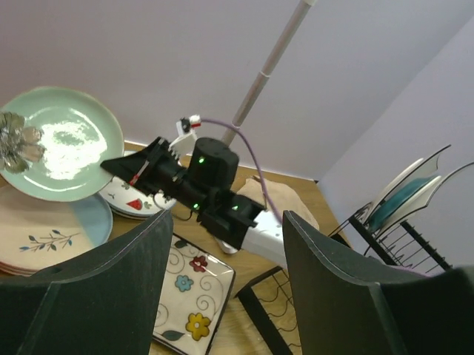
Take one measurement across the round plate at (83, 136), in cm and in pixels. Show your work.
Physical span ~ 19.4 cm
Opposite edges: (62, 200), (63, 89)
Span in pixels = sqrt((63 - 62)**2 + (200 - 89)**2) = 111 px
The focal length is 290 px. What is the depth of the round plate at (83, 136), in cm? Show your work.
Depth = focal length * physical span / span in pixels = 290 * 19.4 / 111 = 50.7 cm
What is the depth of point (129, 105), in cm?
74.0
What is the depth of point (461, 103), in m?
0.802
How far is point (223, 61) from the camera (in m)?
0.721
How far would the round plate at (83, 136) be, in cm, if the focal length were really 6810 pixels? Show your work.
Depth = focal length * physical span / span in pixels = 6810 * 19.4 / 111 = 1190.2 cm
